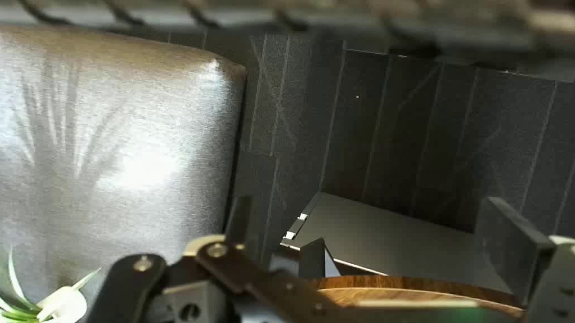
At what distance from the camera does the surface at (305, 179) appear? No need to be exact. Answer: 1.4 m
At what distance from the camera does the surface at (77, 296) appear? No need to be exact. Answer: 1.1 m
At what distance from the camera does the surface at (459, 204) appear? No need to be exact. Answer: 1.3 m
